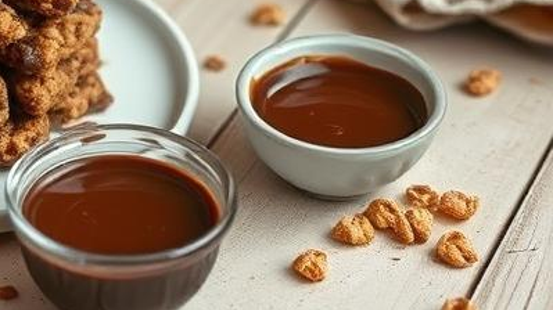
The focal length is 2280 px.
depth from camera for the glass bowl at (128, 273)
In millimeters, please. ~859mm
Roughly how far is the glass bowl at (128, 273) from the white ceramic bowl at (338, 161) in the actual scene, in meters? ~0.119m
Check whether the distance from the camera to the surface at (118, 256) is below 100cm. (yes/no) Yes
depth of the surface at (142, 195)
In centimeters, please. ~91.0cm
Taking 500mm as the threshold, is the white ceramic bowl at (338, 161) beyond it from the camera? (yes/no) Yes
